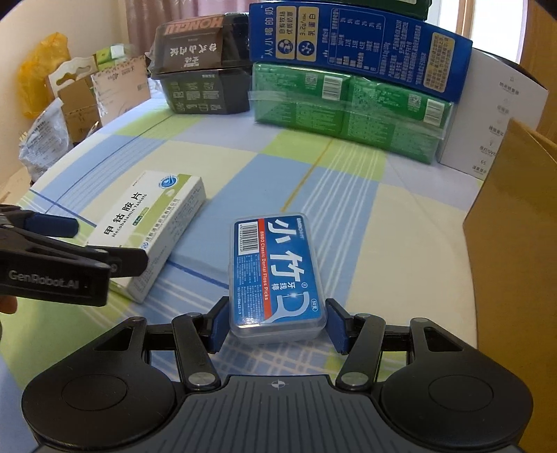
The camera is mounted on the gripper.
To grasp the blue label at [275, 285], the gripper must open about 0.043 m.
The cardboard box at [391, 47] appears at a camera distance of 0.218 m.
